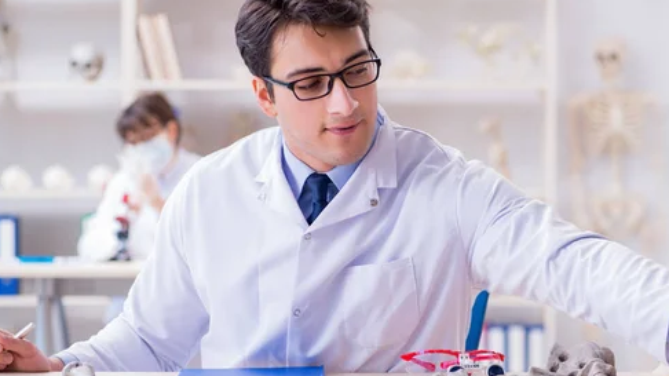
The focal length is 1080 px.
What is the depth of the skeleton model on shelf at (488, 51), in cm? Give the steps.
Edges: (458, 32), (517, 32)
True size ≈ 24.9 cm
Size in pixels = 517 - 458 = 59 px
Distance from the camera = focal length × true size / size in pixels = 1080 × 24.9 / 59 = 455.8 cm
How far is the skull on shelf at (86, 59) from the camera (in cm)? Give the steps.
Edges: (86, 42), (86, 80)
True size ≈ 16.5 cm
Size in pixels = 80 - 42 = 38 px
Distance from the camera = focal length × true size / size in pixels = 1080 × 16.5 / 38 = 468.9 cm
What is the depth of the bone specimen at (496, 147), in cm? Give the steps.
Edges: (491, 116), (506, 177)
True size ≈ 26.8 cm
Size in pixels = √((506 - 491)² + (177 - 116)²) = 63 px
Distance from the camera = focal length × true size / size in pixels = 1080 × 26.8 / 63 = 459.4 cm
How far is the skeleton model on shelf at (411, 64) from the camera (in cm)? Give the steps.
Edges: (389, 65), (429, 65)
True size ≈ 17.0 cm
Size in pixels = 429 - 389 = 40 px
Distance from the camera = focal length × true size / size in pixels = 1080 × 17.0 / 40 = 459.0 cm
